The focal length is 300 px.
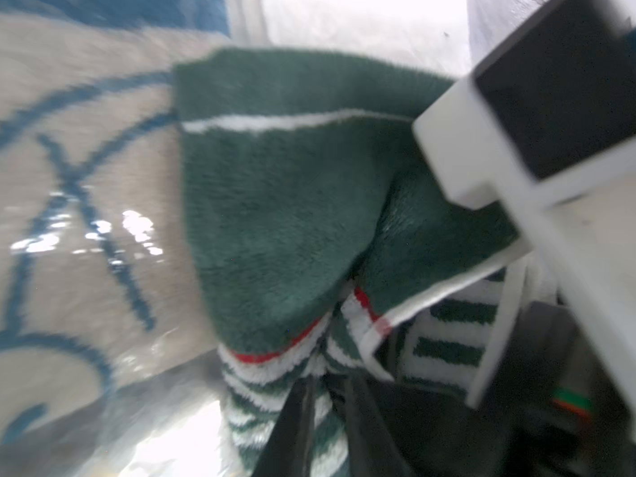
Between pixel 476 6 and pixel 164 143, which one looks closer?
pixel 164 143

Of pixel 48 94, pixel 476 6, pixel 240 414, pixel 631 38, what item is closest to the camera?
pixel 631 38

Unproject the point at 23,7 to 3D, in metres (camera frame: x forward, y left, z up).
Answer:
(0.083, 0.079, 0.058)

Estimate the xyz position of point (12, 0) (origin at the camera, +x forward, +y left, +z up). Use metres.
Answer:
(0.082, 0.081, 0.059)

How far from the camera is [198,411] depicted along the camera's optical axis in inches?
5.26

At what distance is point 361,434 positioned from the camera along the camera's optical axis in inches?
2.85

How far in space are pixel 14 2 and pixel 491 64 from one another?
5.04 inches

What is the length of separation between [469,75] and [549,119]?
0.078 ft

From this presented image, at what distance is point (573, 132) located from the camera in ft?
0.223

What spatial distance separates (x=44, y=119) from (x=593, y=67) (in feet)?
0.459

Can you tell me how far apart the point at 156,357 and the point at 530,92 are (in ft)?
0.499

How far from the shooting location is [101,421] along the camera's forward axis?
117 millimetres

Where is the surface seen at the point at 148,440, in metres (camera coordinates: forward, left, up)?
(0.124, 0.066, -0.074)

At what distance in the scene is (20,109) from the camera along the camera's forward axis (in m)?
0.083

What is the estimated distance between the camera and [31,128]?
85 mm

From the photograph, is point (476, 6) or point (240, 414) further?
point (476, 6)

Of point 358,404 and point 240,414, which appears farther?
point 240,414

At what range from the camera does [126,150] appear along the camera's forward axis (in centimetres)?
9.8

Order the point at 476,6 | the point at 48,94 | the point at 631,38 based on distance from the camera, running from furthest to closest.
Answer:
the point at 476,6 → the point at 48,94 → the point at 631,38

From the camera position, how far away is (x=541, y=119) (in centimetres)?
7.2

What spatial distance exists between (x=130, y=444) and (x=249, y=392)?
0.161 ft

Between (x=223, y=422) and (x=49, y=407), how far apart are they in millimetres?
62

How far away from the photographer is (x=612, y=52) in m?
0.061
